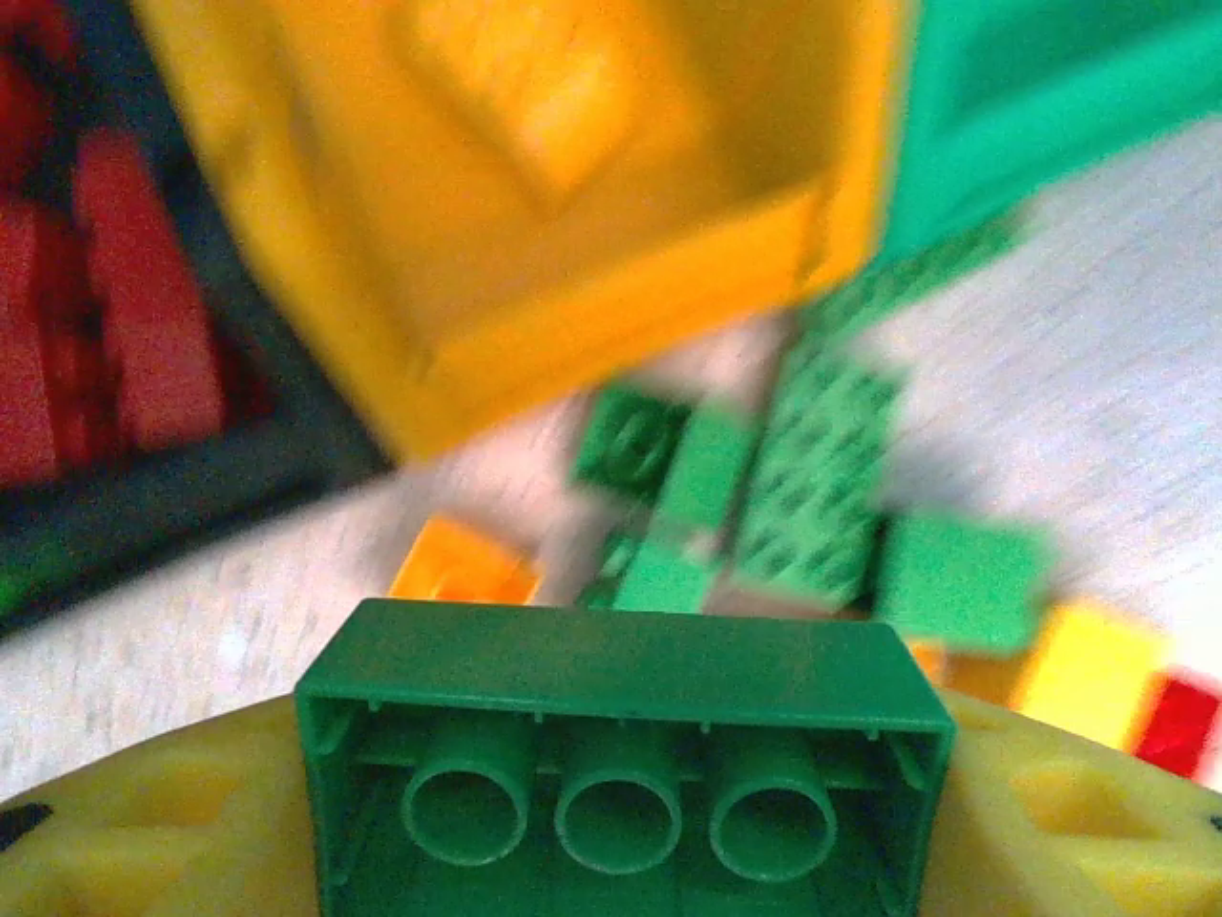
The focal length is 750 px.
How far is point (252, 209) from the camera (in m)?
0.118
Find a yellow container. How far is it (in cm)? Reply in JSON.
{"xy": [493, 199], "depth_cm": 19.6}
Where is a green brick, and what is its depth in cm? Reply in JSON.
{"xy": [562, 753], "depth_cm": 8.4}
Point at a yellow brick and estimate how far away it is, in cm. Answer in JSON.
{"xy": [1089, 677], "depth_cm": 18.6}
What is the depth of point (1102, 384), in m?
0.219
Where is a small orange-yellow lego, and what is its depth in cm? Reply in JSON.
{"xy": [455, 564], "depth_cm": 18.1}
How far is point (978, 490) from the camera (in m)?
0.215
